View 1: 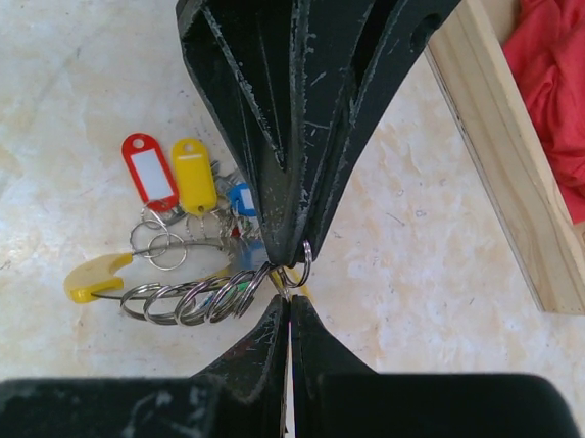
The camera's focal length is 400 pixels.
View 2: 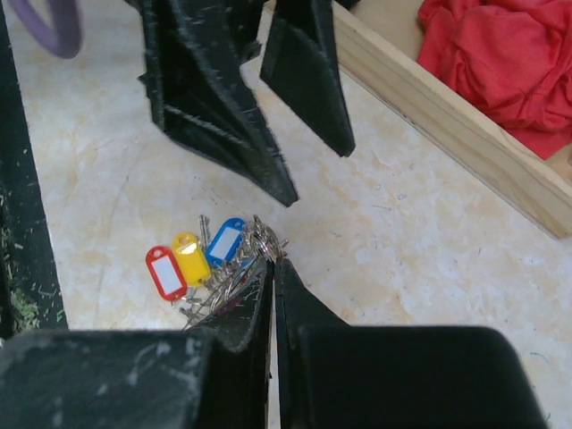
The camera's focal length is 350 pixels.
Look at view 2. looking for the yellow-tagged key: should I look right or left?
left

